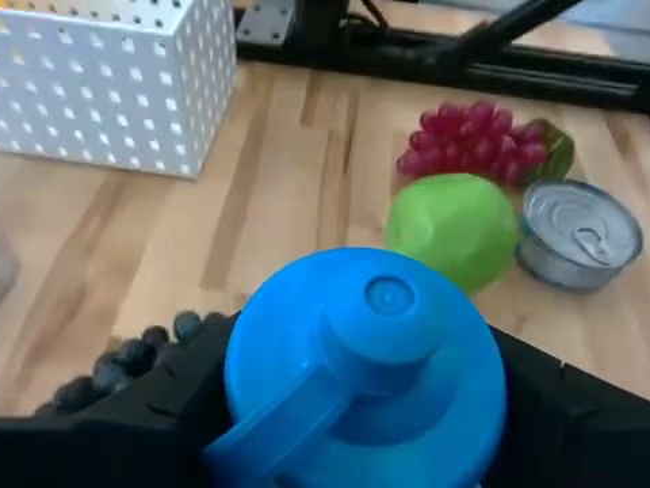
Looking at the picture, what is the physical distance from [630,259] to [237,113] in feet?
1.113

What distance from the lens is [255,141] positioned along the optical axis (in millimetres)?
391

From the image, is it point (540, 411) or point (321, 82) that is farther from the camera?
point (321, 82)

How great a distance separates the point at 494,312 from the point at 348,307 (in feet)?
0.914

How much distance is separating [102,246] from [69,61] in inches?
4.87

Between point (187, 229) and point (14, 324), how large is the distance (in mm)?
125

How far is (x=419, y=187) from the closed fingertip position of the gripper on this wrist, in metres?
0.188

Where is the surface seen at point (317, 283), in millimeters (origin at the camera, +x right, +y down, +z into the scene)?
(-1, 7, 72)

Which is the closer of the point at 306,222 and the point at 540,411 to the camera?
the point at 540,411

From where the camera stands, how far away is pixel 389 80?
0.470m

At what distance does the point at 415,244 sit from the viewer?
10.67 inches

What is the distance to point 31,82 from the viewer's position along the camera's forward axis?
0.295 meters

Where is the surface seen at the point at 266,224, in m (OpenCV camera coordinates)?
(-0.045, -0.015, 0.335)

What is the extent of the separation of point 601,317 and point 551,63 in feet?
1.010

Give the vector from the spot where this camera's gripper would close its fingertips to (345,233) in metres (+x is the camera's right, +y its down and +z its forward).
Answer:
(0.009, -0.028, 0.227)

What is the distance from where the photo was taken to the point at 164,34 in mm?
258

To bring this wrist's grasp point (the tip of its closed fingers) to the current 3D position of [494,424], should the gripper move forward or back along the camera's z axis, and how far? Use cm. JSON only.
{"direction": "back", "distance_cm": 4.5}

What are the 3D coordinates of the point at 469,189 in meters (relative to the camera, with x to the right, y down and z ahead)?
(0.087, -0.033, 0.268)

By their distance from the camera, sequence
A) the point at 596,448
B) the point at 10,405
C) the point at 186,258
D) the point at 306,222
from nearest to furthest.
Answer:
the point at 596,448 < the point at 10,405 < the point at 186,258 < the point at 306,222

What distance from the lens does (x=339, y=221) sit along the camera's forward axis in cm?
34.4

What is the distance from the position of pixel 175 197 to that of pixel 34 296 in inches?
4.72

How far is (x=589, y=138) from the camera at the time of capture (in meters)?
0.441

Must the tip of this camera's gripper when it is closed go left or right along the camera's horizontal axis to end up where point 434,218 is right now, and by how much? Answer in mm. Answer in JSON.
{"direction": "right", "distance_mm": 58}

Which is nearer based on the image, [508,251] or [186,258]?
[508,251]

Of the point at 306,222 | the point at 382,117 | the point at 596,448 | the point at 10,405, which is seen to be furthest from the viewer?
the point at 382,117

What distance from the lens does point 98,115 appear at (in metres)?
0.316

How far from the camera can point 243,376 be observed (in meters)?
0.065
